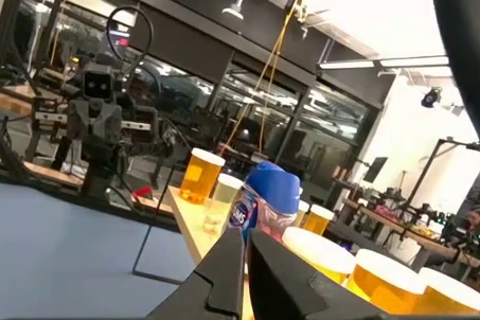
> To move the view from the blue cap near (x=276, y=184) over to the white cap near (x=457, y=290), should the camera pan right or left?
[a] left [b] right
b
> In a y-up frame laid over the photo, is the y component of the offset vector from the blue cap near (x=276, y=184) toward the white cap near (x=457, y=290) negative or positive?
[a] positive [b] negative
b
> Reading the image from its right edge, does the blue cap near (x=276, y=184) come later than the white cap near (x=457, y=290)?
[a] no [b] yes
b
